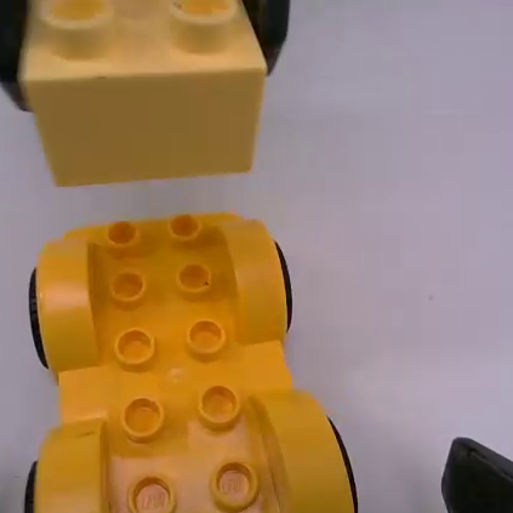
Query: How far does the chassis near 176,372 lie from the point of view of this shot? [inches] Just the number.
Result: 4
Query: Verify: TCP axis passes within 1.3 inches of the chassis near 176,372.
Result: Yes.
